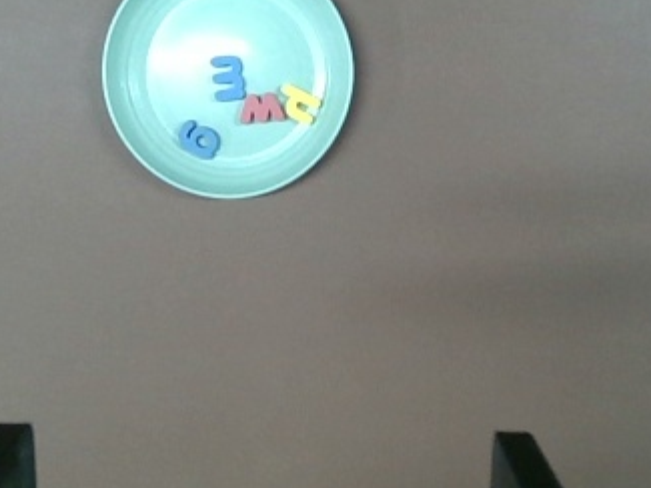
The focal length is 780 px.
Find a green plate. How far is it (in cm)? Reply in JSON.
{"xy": [225, 49], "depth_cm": 63.3}
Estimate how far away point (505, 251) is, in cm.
65.2
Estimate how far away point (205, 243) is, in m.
0.65
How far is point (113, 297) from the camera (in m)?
0.66
